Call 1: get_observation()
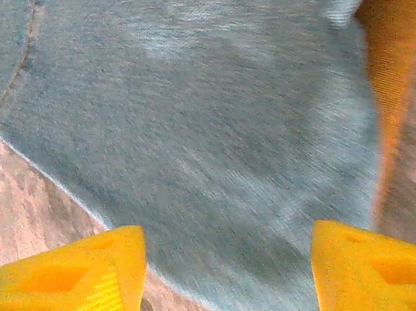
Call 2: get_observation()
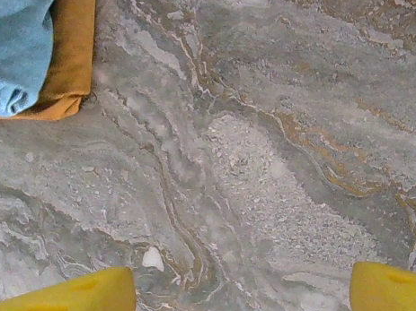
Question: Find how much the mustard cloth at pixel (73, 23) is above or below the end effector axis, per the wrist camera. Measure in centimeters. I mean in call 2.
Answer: Up 4.1 centimetres

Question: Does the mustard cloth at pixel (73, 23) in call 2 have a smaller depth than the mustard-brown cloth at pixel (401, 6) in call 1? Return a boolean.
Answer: False

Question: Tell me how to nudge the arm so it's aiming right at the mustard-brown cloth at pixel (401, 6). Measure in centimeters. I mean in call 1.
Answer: Right 7.4 centimetres and up 4.6 centimetres

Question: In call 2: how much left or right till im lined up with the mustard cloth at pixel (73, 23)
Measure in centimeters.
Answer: Left 14.7 centimetres

